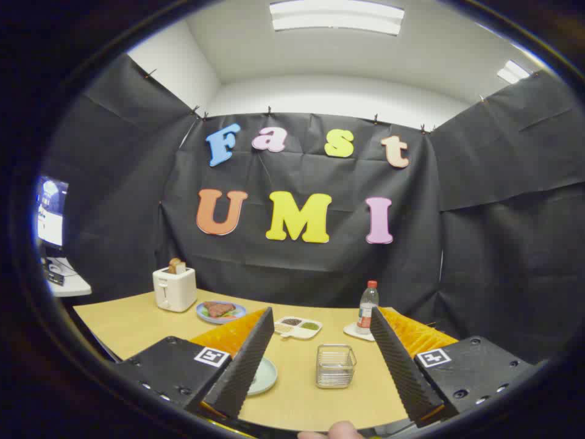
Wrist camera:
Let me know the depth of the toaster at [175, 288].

0.571 m.

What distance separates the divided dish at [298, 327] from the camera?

0.586 m.

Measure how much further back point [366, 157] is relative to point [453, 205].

0.274 m.

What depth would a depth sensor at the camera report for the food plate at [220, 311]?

0.628 m.

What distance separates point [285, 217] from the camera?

1.110 m.

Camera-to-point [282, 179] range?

1.157 m.

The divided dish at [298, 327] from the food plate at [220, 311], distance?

0.299 m.

